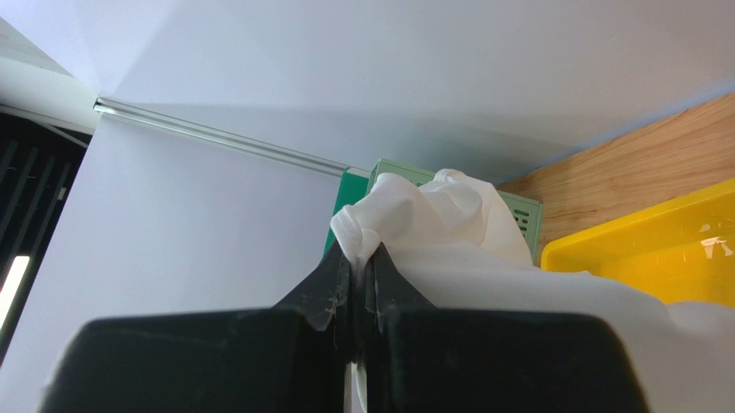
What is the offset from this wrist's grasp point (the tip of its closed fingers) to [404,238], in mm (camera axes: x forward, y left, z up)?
(5, -18, 3)

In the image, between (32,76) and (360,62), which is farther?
(32,76)

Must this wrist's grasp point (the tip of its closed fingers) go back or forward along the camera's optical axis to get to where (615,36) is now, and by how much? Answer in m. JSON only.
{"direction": "forward", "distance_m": 0.190}

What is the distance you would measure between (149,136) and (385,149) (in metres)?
0.605

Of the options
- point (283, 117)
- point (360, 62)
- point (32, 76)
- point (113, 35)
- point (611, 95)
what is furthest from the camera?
point (32, 76)

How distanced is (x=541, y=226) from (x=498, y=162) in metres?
0.146

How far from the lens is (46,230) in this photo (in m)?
2.317

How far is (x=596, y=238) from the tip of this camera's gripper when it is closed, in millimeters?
341

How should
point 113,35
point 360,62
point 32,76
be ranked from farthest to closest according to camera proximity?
point 32,76 → point 113,35 → point 360,62

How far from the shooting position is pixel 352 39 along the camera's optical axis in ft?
1.486

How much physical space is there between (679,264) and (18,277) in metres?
3.073

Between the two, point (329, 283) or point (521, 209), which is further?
point (521, 209)

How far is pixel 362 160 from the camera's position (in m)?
0.866

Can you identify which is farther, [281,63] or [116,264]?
[116,264]

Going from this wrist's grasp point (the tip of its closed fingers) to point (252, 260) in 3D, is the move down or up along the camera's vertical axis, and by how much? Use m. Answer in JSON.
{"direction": "down", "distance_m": 0.118}

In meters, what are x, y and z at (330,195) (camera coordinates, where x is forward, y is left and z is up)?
(0.953, 0.082, 0.025)

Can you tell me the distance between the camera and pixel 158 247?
2.899 ft

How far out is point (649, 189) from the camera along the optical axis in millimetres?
406

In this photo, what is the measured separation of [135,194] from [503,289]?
97.1 centimetres

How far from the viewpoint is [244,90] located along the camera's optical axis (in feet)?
2.199

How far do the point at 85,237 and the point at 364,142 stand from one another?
700 millimetres

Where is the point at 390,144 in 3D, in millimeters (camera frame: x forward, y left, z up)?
(735, -55, 120)

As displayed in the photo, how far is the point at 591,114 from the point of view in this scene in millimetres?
458

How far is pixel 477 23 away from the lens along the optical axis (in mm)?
374

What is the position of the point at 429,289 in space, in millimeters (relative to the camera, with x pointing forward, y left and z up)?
(139, -25, -32)

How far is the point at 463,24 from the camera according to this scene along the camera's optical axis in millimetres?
381

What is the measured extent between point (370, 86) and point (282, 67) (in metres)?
0.137
